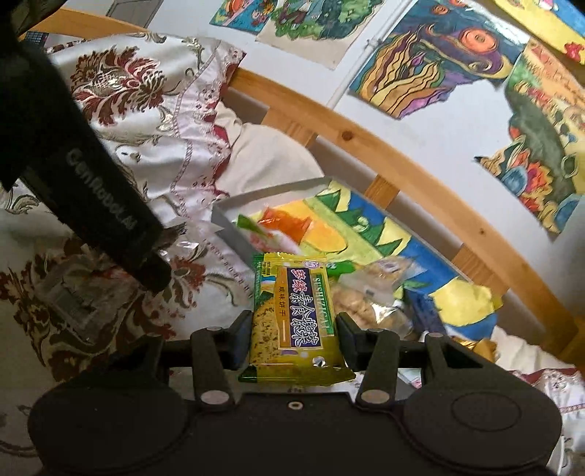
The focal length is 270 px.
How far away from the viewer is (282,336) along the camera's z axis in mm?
129

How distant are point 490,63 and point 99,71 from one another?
689 mm

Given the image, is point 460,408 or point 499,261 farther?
point 499,261

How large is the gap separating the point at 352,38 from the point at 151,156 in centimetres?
48.8

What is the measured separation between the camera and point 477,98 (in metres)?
0.38

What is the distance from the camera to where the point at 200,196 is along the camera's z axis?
1.140 ft

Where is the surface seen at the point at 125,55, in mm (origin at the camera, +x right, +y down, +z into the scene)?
(-269, -309, 280)

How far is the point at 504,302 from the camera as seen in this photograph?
0.37m

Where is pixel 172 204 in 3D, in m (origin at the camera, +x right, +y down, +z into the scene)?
(-0.152, -0.059, 0.307)

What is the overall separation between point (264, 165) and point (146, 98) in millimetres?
231

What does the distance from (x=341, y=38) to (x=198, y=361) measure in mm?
649

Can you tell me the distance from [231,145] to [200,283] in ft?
0.86

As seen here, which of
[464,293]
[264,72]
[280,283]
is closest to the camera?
[280,283]

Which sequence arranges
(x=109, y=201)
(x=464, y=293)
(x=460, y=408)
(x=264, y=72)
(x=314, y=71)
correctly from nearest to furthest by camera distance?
(x=460, y=408)
(x=109, y=201)
(x=464, y=293)
(x=314, y=71)
(x=264, y=72)

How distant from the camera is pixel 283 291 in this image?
0.15 m

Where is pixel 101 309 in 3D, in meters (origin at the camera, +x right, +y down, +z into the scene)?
(-0.139, 0.040, 0.155)

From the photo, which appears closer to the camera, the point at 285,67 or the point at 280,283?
the point at 280,283

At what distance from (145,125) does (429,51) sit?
544 millimetres

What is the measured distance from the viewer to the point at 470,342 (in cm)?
23.5

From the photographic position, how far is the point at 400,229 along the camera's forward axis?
41.9 cm

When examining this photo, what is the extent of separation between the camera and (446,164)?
434 millimetres

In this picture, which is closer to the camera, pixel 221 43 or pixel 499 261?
pixel 499 261

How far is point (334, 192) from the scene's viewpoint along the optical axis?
18.34 inches
